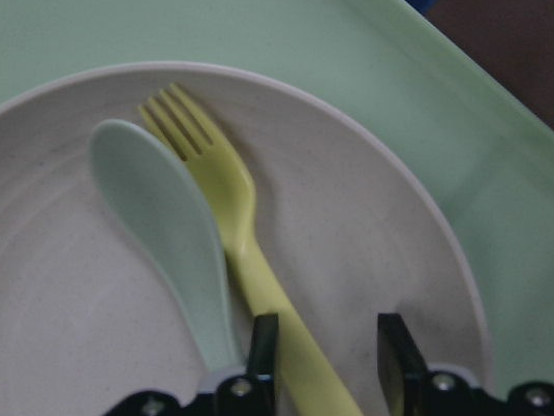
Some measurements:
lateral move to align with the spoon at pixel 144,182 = Left 7 cm
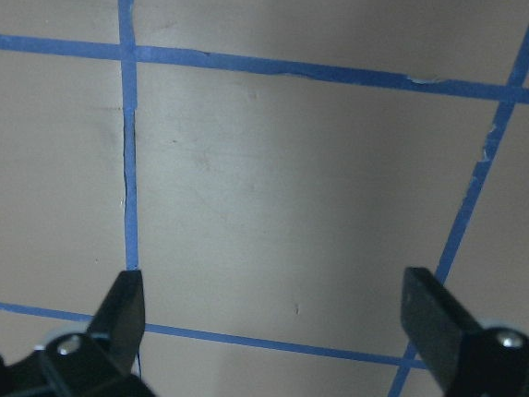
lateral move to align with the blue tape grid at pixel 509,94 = Right 15 cm
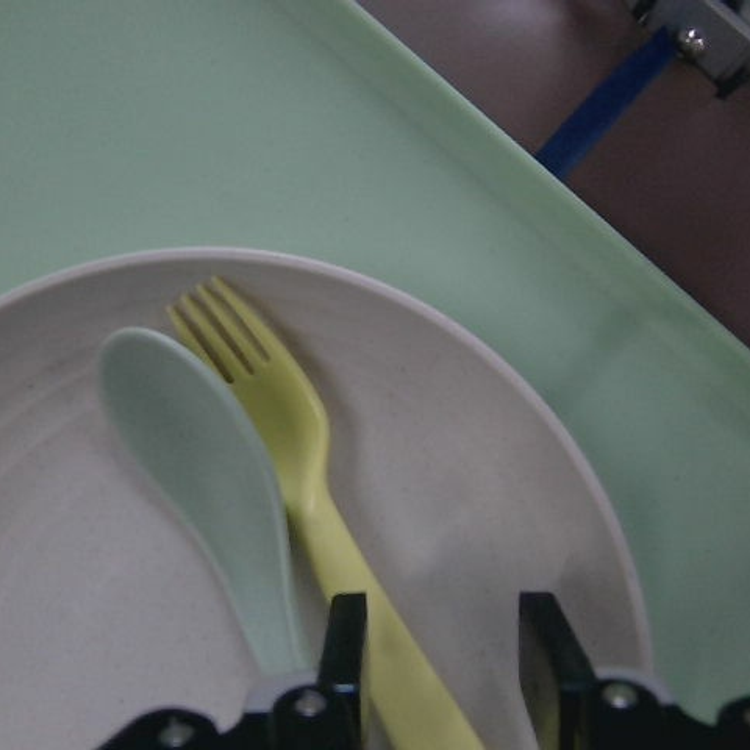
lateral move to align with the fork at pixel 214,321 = Left 6 cm
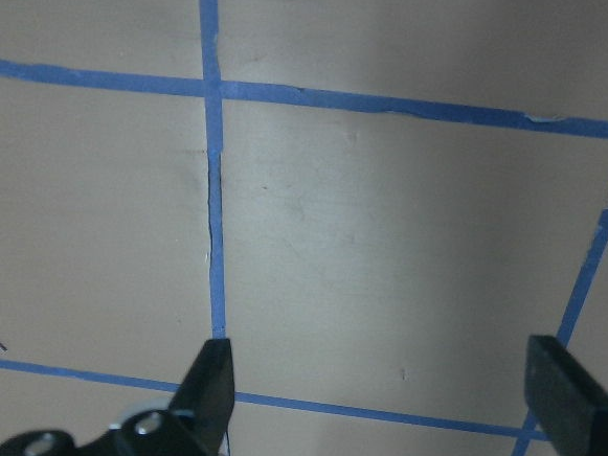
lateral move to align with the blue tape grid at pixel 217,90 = Left 9 cm
